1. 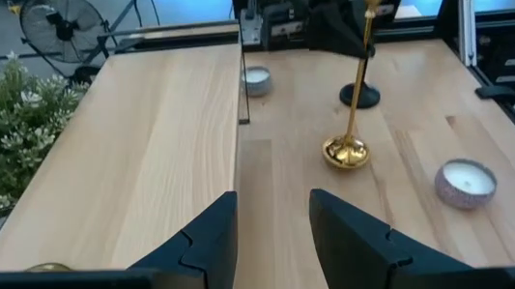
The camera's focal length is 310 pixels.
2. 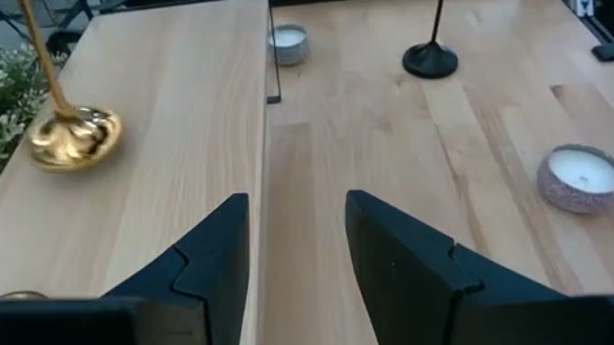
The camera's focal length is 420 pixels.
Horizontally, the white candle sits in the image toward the right.
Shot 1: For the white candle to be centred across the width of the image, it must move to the left.
